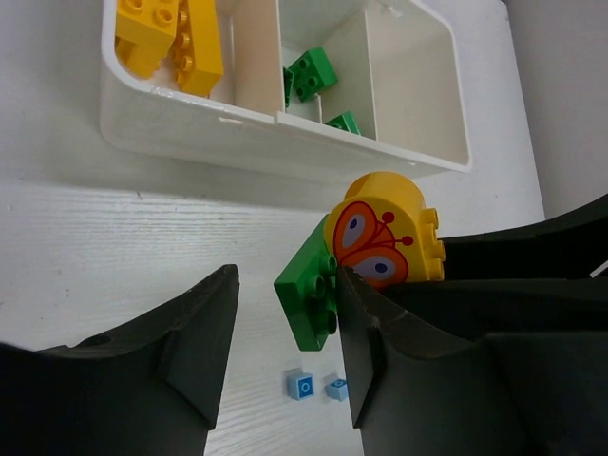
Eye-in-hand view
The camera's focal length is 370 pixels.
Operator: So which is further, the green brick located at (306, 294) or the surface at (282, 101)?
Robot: The surface at (282, 101).
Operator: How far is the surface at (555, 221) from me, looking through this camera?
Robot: 0.167 m.
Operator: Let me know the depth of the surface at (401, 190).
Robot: 0.148 m.
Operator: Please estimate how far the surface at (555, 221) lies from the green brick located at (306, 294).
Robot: 0.122 m.
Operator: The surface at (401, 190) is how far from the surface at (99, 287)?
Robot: 0.176 m.
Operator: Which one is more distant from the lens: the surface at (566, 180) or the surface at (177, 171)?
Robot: The surface at (566, 180).
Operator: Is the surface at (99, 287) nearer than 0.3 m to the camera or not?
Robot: Yes.
